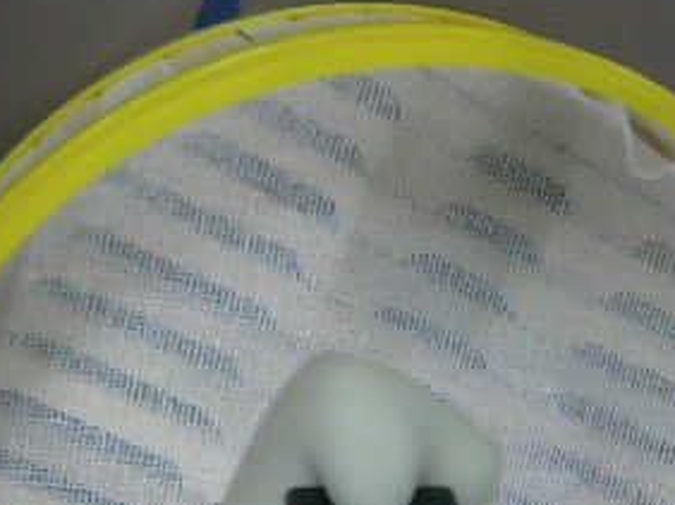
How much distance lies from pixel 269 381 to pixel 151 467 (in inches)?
1.29

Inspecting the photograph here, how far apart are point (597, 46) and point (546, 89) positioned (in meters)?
0.053

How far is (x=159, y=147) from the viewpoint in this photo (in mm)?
227

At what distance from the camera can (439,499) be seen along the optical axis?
0.157 meters

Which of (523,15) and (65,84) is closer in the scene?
(65,84)

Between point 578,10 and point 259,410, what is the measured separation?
0.128 meters

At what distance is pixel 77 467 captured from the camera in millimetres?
249

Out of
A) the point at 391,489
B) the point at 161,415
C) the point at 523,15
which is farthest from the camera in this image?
the point at 523,15

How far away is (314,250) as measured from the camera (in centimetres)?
24.8

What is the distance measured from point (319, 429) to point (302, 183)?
8.4 cm

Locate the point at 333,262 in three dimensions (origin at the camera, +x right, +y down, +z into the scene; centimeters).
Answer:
(-0.1, 0.2, 25.0)

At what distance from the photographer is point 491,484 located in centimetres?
18.6

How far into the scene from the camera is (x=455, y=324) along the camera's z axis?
26.2cm

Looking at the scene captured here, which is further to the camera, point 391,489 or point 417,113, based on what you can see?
point 417,113

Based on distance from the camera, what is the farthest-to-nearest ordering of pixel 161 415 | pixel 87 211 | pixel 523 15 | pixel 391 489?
pixel 523 15
pixel 161 415
pixel 87 211
pixel 391 489

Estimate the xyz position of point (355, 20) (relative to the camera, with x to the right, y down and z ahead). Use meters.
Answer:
(0.004, -0.048, 0.227)

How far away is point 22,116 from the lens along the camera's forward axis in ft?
0.837

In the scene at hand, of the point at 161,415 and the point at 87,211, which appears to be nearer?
the point at 87,211

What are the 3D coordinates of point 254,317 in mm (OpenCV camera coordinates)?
(-19, 14, 250)

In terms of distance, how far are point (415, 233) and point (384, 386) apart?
79mm

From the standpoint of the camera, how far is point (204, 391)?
9.95 inches

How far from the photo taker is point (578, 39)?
28.2 cm
